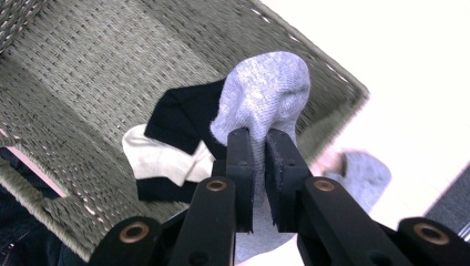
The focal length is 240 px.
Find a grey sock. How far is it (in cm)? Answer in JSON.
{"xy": [365, 181], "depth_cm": 30.0}
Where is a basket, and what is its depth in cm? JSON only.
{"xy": [95, 58], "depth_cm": 32.1}
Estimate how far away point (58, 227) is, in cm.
20.7
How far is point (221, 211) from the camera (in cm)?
6.2
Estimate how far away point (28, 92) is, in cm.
32.5
